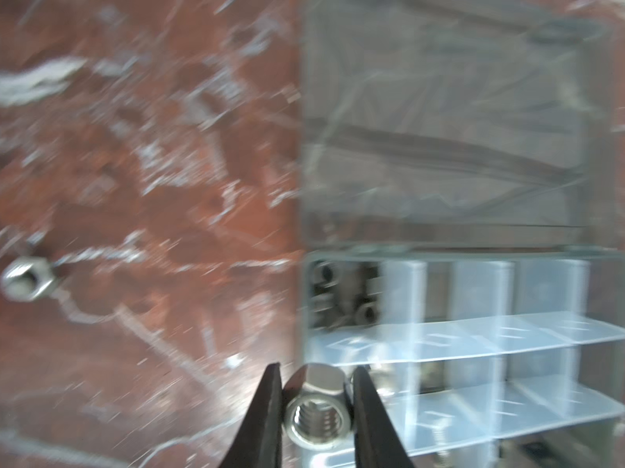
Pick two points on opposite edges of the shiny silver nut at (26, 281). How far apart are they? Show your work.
True span ≈ 3.0 cm
Edge pixels: (16, 258), (35, 299)
Apparent span = √((35 - 16)² + (299 - 258)²) = 45 px
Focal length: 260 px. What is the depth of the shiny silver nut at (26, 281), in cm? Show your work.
Distance from the camera = focal length · true span / apparent span = 260 · 3.0 / 45 = 17.3 cm
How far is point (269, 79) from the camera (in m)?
0.201
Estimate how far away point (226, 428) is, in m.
0.214
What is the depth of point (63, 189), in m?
0.177
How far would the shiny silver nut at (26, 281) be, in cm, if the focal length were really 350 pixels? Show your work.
Distance from the camera = focal length · true span / apparent span = 350 · 3.0 / 45 = 23.3 cm
